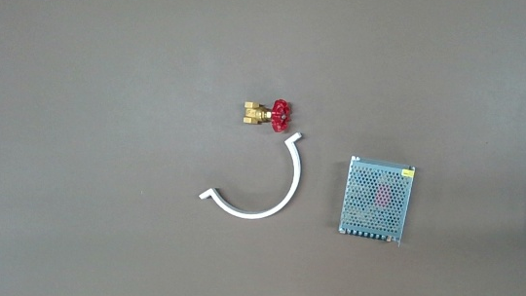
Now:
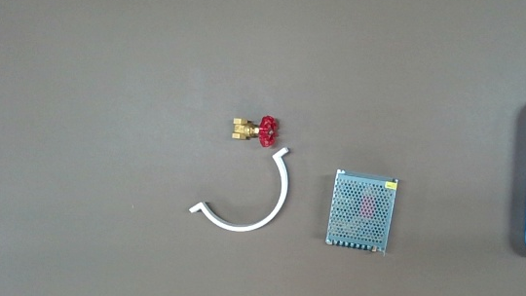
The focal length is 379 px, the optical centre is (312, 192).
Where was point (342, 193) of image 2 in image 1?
[357, 180]
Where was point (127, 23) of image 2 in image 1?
[135, 2]
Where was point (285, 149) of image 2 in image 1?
[298, 134]
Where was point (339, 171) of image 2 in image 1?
[354, 158]
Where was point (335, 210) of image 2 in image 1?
[349, 198]
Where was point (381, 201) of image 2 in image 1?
[397, 189]
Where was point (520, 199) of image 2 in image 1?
out of view
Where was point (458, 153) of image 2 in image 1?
[479, 140]
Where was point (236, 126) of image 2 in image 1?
[247, 109]
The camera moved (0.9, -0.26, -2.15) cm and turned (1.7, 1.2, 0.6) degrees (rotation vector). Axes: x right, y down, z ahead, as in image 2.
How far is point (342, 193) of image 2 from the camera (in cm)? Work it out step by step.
In image 1: (357, 180)
Lens distortion: small
Without the rotation = (357, 180) rotated by (-1.7, -1.2, -0.6) degrees = (349, 191)
Parallax in x = 349 − 342 = 7 px, too small to triangulate
Depth ≈ 61.7 cm
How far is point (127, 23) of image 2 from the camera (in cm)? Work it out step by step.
In image 1: (135, 2)
Lens distortion: small
Without the rotation = (135, 2) rotated by (-1.7, -1.2, -0.6) degrees = (126, 16)
Parallax in y = 16 − 23 = -7 px, too small to triangulate
Depth ≈ 64.3 cm
